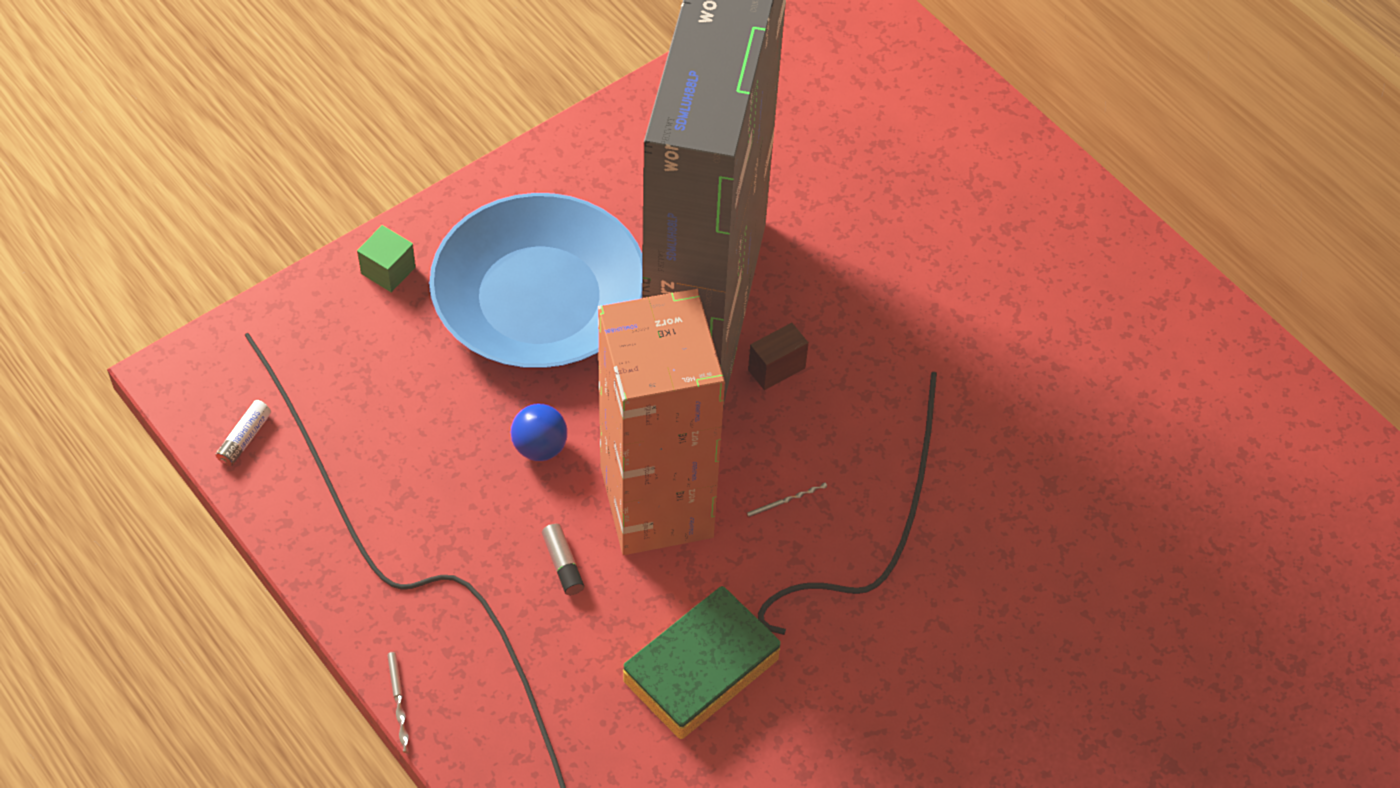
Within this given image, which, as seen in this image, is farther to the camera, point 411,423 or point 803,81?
point 803,81

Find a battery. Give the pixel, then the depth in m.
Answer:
(563, 559), 1.463 m

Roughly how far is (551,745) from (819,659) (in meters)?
0.188

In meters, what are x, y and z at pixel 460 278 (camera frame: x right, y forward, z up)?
(-0.177, 1.593, 0.085)

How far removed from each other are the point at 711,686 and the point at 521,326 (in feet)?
1.079

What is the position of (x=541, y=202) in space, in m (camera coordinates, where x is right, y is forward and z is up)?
(-0.119, 1.622, 0.144)

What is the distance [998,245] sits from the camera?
5.382 ft

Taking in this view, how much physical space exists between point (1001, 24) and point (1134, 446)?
370 millimetres

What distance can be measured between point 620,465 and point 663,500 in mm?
52

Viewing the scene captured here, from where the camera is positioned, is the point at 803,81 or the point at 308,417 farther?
the point at 803,81

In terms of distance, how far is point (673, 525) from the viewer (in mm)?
1464

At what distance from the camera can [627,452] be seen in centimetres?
137.1

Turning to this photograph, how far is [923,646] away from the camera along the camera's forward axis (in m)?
1.451

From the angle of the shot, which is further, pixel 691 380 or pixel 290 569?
pixel 290 569

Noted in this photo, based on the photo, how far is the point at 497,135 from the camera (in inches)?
101.25

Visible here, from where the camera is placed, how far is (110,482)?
2293mm

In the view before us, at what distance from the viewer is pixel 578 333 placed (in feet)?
5.176

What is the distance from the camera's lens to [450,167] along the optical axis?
254.3 centimetres
